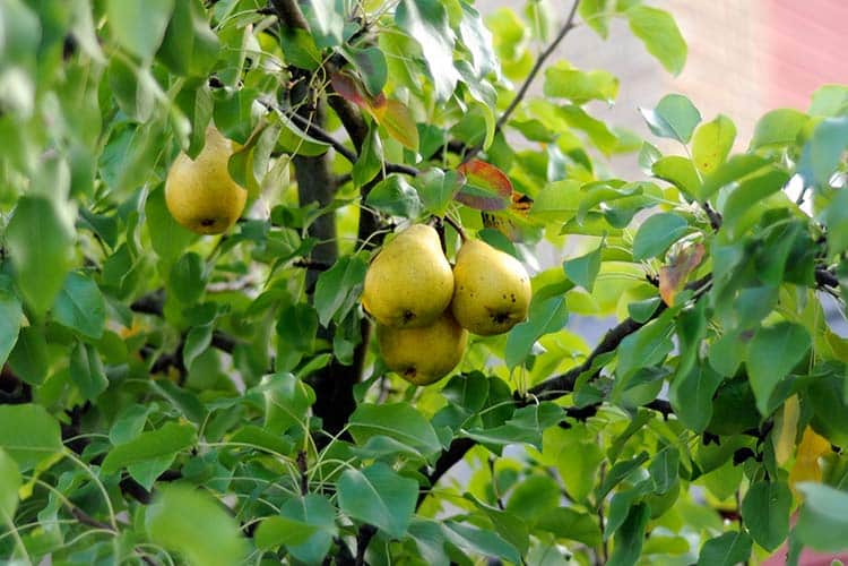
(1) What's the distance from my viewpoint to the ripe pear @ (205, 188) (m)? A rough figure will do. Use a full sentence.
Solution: The ripe pear @ (205, 188) has a depth from the camera of 1.7 metres.
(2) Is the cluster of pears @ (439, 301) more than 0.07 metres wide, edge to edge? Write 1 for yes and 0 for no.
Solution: 1
